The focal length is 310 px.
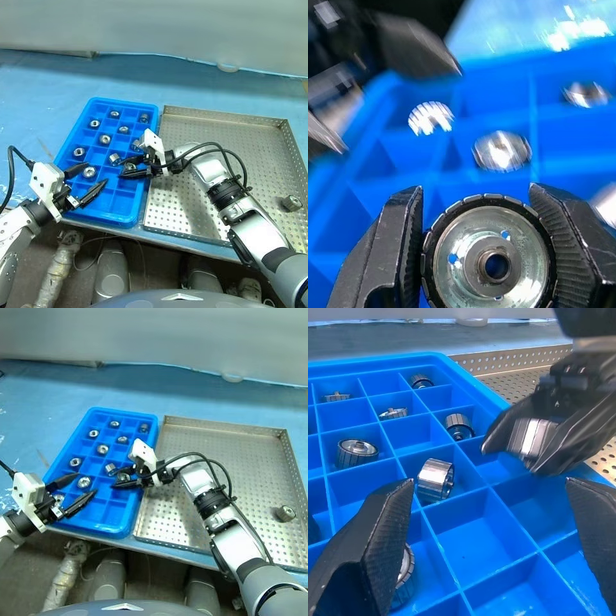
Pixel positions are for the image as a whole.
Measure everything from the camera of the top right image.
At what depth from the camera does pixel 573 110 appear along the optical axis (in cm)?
17.7

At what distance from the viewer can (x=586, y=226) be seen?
74 mm

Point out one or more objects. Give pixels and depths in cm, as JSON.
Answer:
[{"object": "metal roller", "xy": [489, 268], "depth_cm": 7.5}]

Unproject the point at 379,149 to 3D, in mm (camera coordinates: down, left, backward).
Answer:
(-3, 54, -198)

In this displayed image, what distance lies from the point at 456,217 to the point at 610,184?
102mm

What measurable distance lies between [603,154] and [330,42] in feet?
0.52

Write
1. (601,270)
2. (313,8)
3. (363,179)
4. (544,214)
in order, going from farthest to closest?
(363,179), (313,8), (544,214), (601,270)

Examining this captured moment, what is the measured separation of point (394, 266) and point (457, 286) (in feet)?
0.07

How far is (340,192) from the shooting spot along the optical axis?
16.7 centimetres

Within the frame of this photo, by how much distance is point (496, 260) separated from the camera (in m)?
0.07

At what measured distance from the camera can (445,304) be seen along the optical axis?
0.07 m

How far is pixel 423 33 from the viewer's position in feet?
0.47

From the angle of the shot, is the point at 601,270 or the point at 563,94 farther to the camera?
the point at 563,94

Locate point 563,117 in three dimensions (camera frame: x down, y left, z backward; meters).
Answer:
(-0.020, -0.057, -0.178)

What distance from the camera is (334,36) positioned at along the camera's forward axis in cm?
14.5

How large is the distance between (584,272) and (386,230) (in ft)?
0.15

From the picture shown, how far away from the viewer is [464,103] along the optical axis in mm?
219

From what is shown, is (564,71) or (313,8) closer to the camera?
(313,8)
